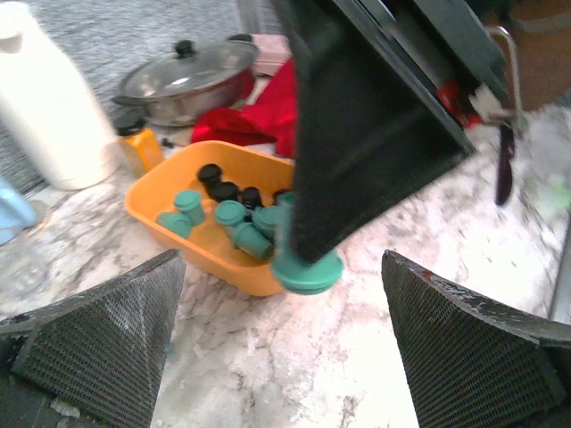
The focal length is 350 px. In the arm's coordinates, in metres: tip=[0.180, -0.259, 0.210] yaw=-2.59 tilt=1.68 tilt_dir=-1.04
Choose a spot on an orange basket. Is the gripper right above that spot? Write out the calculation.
Orange basket: pixel (144, 201)
Going straight down, the gripper lands at: (308, 412)
Offset right in the picture ≈ -0.195 m
Offset up in the picture ≈ 0.242 m
Picture right, in the arm's axes = (cos(yaw), sin(yaw)) = (cos(-2.59), sin(-2.59)) = (-0.852, -0.524)
Picture up, in the arm's axes = (-sin(yaw), cos(yaw)) = (0.524, -0.852)
Move = offset right * picture right + offset up * picture up = -0.195 * (-0.852, -0.524) + 0.242 * (0.524, -0.852) = (0.293, -0.104) m
Target = tip + move = (0.180, -0.259) + (0.293, -0.104) = (0.473, -0.363) m
Distance to move = sqrt(0.293^2 + (-0.104)^2) = 0.311 m
Lined up (within 0.02 m)? 0.311 >= 0.02, so no
